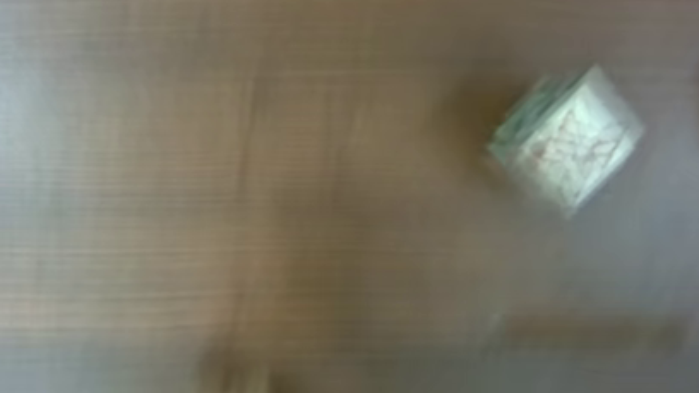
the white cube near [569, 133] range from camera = 0.179 m
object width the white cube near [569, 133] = 0.049 m
